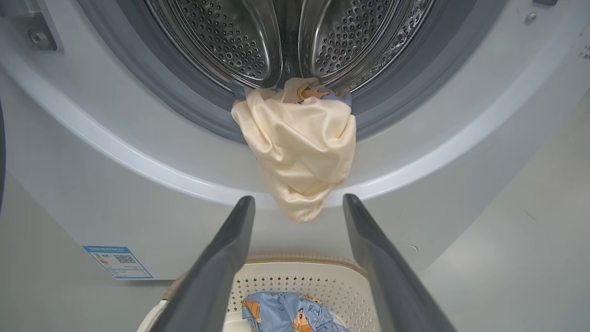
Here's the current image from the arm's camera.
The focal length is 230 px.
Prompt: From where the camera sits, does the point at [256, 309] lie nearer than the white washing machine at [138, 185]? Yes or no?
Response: No

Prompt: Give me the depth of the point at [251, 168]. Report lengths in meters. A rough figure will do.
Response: Estimated at 0.23 m.

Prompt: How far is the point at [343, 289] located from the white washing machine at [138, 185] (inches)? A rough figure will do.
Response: Around 11 in.

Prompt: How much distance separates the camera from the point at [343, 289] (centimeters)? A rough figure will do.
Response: Around 31 cm.

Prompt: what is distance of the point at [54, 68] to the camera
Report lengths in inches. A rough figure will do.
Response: It's about 6 in away.

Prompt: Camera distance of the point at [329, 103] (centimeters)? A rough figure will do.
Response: The camera is 18 cm from the point at [329, 103].

